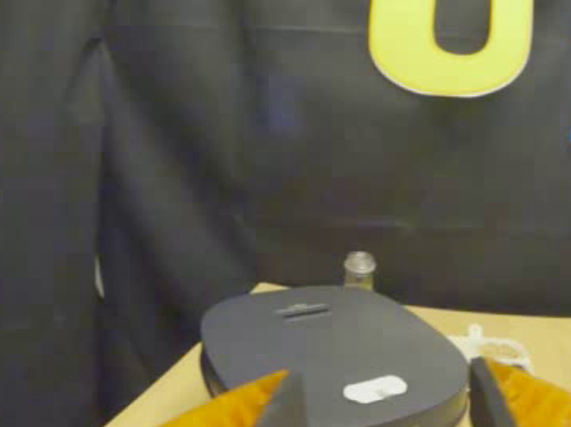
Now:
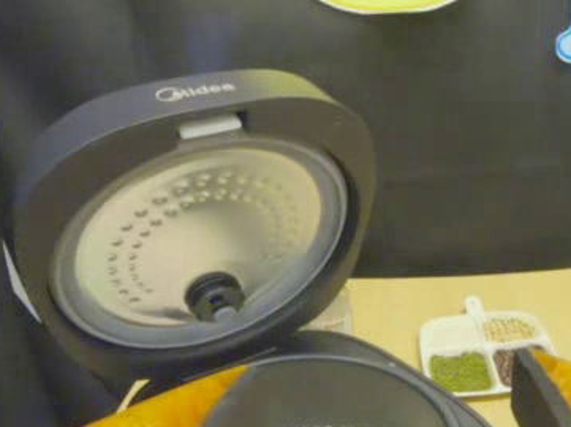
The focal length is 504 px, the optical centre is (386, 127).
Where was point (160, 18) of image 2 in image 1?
[264, 75]
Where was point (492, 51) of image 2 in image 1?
[521, 133]
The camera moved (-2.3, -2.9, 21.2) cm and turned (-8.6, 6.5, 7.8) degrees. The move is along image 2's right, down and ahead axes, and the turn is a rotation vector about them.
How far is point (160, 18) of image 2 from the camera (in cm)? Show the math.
In image 1: (264, 75)
Lens distortion: too large to triangulate
Depth ≈ 73.8 cm
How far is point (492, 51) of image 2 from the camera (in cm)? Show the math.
In image 1: (521, 133)
Lens distortion: too large to triangulate
Depth ≈ 76.3 cm
